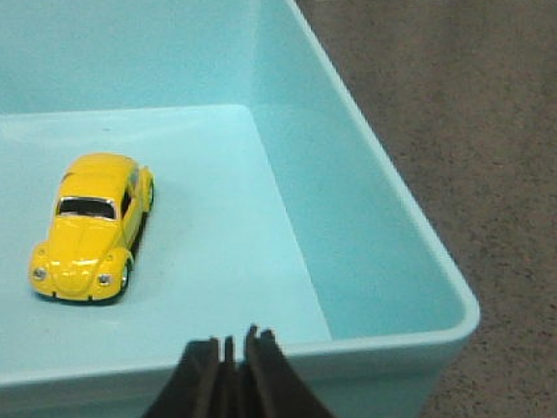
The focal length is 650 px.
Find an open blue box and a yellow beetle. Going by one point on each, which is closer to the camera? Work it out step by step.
Open blue box: at (388, 340), depth: about 18.2 cm
Yellow beetle: at (93, 228), depth: about 32.0 cm
Compare the depths: 18.2 < 32.0
Closer to the camera: open blue box
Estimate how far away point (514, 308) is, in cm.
33.2
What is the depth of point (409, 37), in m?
0.589
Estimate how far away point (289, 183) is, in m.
0.374
